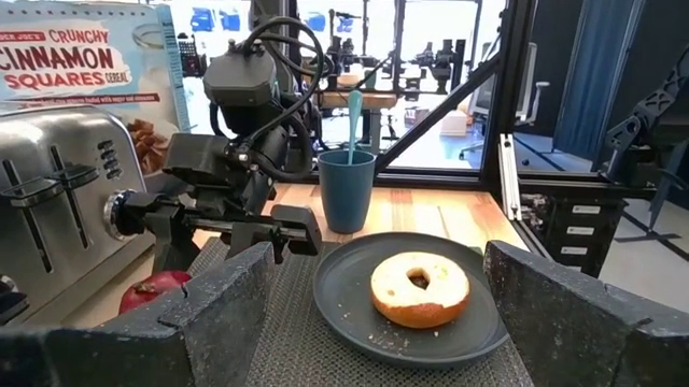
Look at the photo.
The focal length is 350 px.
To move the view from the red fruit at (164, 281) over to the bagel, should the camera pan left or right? right
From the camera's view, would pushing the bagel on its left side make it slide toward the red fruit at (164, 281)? no
